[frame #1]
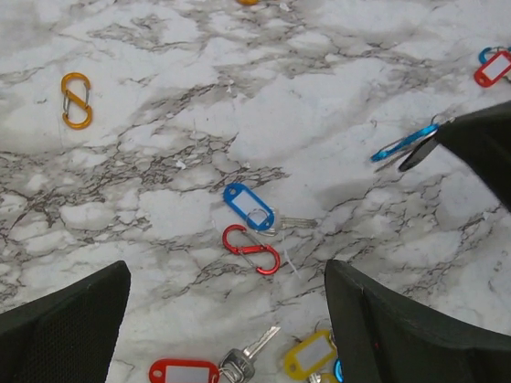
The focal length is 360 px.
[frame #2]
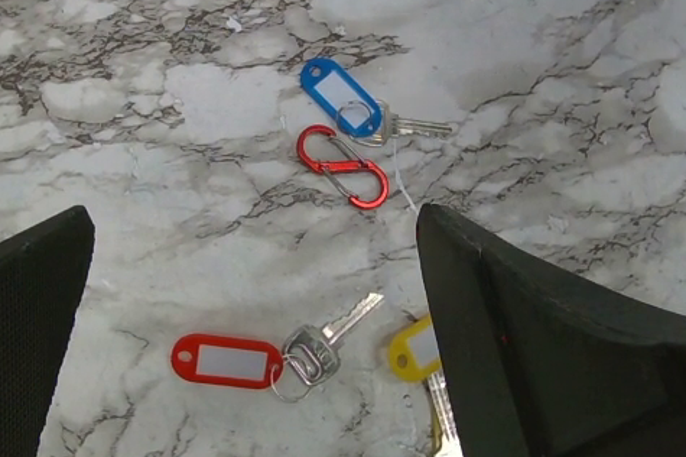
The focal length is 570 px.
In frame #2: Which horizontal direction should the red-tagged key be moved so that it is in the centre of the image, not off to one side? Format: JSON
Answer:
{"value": "right"}
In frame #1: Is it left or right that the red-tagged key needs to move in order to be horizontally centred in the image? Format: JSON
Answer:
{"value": "right"}
